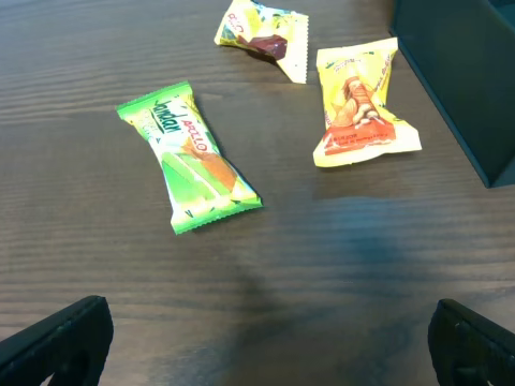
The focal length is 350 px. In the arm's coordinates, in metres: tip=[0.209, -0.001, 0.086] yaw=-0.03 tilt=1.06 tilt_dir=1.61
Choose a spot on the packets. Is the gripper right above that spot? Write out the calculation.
Packets: at (190, 159)
Spot straight below the gripper: (287, 370)
Offset right in the picture: about -0.058 m
Offset up in the picture: about 0.118 m
Picture right, in the arm's axes = (cos(yaw), sin(yaw)) = (cos(-0.03), sin(-0.03)) = (1.000, -0.030)
Picture up, in the arm's axes = (-sin(yaw), cos(yaw)) = (0.030, 1.000)
Move = offset right * picture right + offset up * picture up = -0.058 * (1.000, -0.030) + 0.118 * (0.030, 1.000) = (-0.054, 0.120) m
New position = tip + move = (0.209, -0.001) + (-0.054, 0.120) = (0.155, 0.119) m
Length of the move = sqrt((-0.054)^2 + 0.120^2) = 0.132 m
Lined up (within 0.02 m)? 0.132 >= 0.02, so no
